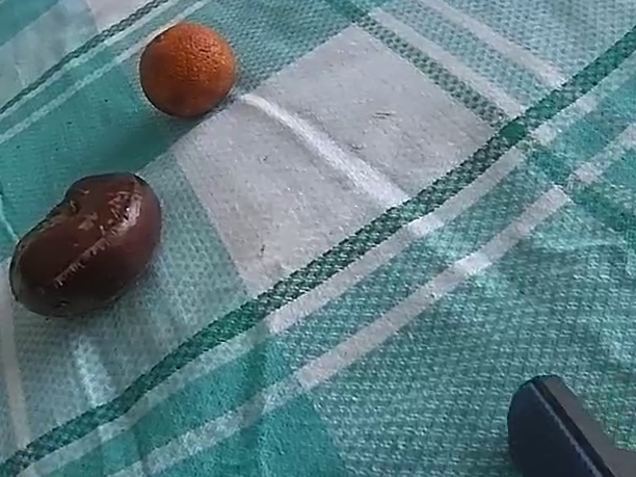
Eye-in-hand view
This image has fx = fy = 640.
If you stretched a string from the dark fruit seen at (x=88, y=246) straight to the orange seen at (x=187, y=70), how long would it be?
~0.069 metres
What's the end-to-end length of the dark fruit?
~0.047 metres
Tell me the distance from the camera to the orange.
~0.199 metres
I need the width of the orange.
~0.033 metres
